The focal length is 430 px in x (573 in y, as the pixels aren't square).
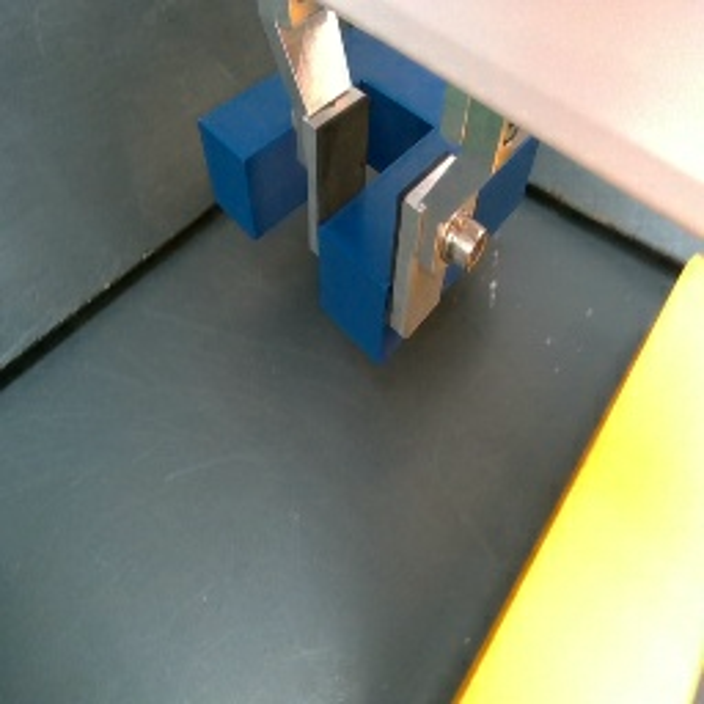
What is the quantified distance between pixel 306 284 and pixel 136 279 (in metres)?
0.088

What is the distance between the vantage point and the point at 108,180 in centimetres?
20.6

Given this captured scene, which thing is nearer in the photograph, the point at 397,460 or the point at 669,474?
the point at 669,474

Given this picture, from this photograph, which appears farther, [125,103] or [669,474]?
[125,103]

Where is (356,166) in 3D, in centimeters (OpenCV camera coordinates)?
(0.4, -4.8, 14.4)

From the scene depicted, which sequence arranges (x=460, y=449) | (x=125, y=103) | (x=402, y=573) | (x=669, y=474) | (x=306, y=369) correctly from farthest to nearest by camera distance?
(x=125, y=103)
(x=306, y=369)
(x=460, y=449)
(x=402, y=573)
(x=669, y=474)

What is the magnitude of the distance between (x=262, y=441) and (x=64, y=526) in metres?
0.076

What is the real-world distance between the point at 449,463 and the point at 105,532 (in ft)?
0.424

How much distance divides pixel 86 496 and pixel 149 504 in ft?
0.085

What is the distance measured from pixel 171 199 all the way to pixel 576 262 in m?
0.207

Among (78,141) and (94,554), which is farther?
(78,141)

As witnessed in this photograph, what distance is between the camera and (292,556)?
150 mm

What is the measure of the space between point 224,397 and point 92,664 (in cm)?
8.2

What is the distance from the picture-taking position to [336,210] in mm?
147

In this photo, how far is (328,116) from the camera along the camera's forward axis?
0.127m

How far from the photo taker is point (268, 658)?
135mm

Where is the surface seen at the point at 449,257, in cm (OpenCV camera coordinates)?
(2.7, -1.9, 11.1)

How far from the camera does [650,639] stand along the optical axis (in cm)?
10.1

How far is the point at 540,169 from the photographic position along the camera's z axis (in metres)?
0.230

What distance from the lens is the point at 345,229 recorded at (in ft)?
0.464

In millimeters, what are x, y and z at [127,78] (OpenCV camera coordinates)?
(-106, -102, 210)

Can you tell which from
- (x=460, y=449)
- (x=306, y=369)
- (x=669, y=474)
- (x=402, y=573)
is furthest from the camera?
(x=306, y=369)

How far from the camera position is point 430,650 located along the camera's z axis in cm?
13.5
